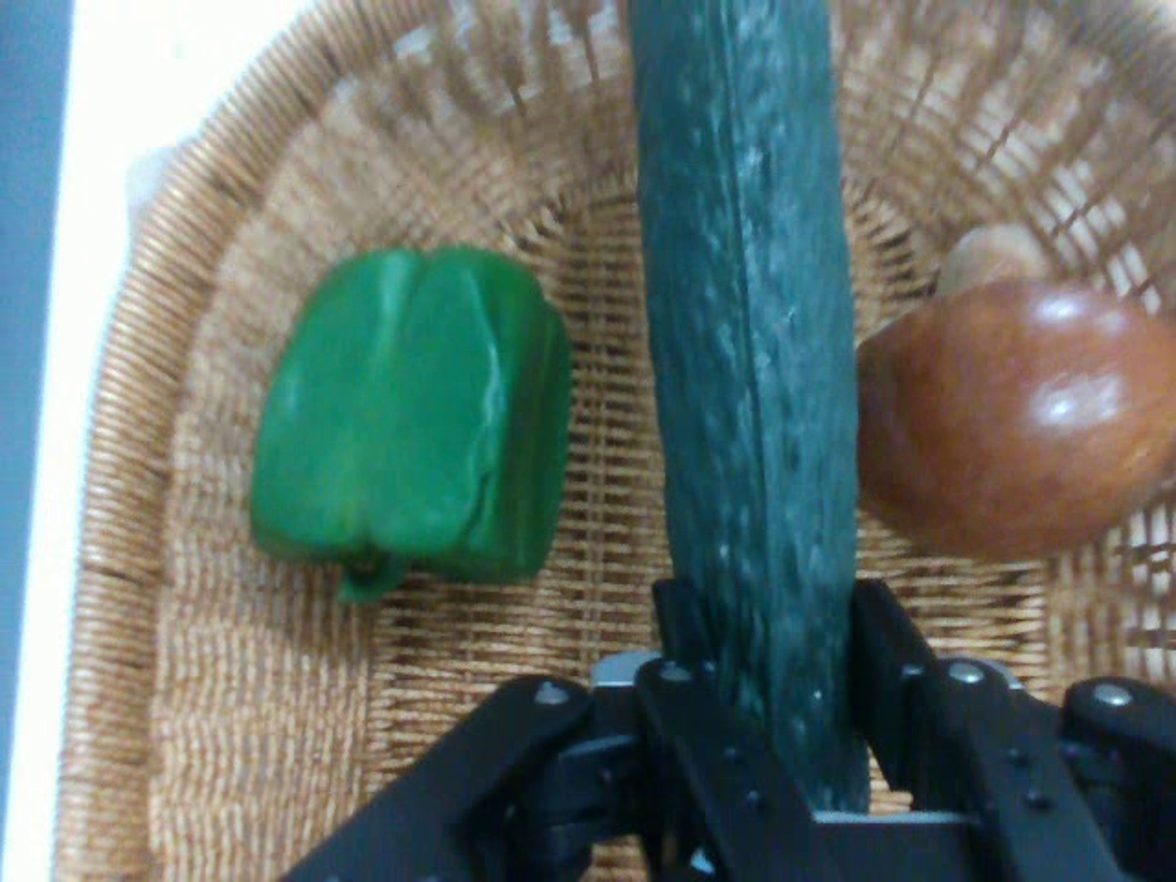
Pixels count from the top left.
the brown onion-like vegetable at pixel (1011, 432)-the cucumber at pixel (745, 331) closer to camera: the cucumber
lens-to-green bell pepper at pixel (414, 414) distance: 26.4 cm
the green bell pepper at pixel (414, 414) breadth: 7.6 cm
